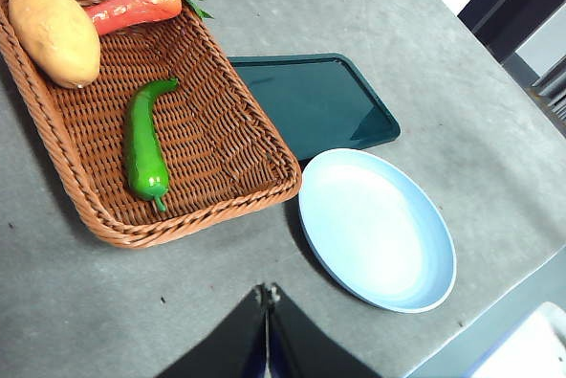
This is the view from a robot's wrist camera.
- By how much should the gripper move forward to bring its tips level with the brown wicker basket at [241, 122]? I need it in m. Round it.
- Along the tool axis, the brown wicker basket at [241, 122] sits beyond the tool tip by 0.31 meters.
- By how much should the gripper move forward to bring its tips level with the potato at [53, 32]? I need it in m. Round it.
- Along the tool axis, the potato at [53, 32] sits beyond the tool tip by 0.26 meters.
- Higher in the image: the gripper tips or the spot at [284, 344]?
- In the image, the gripper tips appear higher than the spot at [284, 344].
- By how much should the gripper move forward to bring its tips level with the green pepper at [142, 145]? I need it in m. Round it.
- Along the tool axis, the green pepper at [142, 145] sits beyond the tool tip by 0.24 meters.
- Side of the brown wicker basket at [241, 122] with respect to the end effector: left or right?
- With respect to the fingers, the brown wicker basket at [241, 122] is located on the left.
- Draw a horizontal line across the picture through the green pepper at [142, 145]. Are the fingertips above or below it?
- In the picture, the fingertips are below the green pepper at [142, 145].
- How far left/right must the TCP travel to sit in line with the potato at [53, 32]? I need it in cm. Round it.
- The arm's lateral step to align the jaws with the potato at [53, 32] is 17 centimeters to the left.
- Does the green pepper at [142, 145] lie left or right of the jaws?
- Relative to the gripper, the green pepper at [142, 145] is on the left.
